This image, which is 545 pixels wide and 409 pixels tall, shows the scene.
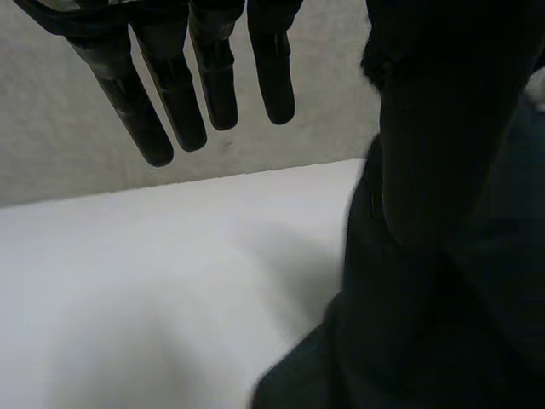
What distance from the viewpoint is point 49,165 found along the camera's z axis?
59.3cm

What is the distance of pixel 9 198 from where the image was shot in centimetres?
57.8

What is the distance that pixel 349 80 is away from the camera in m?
0.87

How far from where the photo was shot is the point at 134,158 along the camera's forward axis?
2.174 ft

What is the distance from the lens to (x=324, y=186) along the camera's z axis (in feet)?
2.51

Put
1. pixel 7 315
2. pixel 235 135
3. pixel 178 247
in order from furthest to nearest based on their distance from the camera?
pixel 235 135, pixel 178 247, pixel 7 315

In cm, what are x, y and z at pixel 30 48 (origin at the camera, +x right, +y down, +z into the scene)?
(-38.6, -25.3, 52.7)

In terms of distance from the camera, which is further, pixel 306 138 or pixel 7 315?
pixel 306 138

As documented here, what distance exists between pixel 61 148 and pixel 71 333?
1.283 feet

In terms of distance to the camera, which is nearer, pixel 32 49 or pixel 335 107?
pixel 32 49

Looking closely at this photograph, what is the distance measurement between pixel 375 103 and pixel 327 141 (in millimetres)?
191

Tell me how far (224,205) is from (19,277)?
1.076 feet

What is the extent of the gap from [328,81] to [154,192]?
0.50m

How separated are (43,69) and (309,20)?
546 millimetres

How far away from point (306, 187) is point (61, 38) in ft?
1.71

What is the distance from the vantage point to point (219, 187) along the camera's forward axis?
2.348 ft

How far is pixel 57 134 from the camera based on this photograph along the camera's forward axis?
0.58 meters

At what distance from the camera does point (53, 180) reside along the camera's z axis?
604mm

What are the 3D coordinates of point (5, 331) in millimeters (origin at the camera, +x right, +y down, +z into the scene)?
(-269, 124, 333)

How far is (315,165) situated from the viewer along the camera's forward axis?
0.90m

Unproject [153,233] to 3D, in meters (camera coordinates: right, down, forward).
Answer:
(-0.188, 0.040, 0.525)

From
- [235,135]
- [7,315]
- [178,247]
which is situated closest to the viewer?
[7,315]
